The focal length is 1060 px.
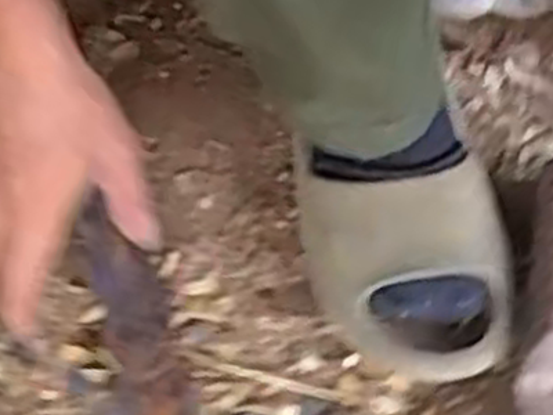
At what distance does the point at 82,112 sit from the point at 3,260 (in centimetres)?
9.2

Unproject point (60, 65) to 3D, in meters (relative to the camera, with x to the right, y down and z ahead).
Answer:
(-0.101, -0.066, 0.502)

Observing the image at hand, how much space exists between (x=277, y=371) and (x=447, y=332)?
0.333 ft

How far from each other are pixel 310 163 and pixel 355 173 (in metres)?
0.037

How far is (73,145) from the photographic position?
0.517 meters

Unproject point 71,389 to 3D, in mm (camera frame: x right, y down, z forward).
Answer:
(-118, 105, 618)

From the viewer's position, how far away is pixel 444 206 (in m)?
0.593

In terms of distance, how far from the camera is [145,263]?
639 millimetres

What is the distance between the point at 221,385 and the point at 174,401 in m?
0.028

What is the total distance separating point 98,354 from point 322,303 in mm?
137

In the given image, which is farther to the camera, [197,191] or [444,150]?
[197,191]

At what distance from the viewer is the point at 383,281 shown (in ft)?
1.934

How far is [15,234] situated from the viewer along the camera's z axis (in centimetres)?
53.7

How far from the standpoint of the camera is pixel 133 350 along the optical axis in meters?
0.614

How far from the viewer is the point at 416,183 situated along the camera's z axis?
0.592 m

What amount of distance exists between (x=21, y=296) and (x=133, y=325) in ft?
0.279

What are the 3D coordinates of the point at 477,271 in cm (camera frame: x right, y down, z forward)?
(11.3, 3.6, 59.1)

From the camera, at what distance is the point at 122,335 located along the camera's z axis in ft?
2.032

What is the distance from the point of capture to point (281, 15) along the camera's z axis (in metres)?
0.409
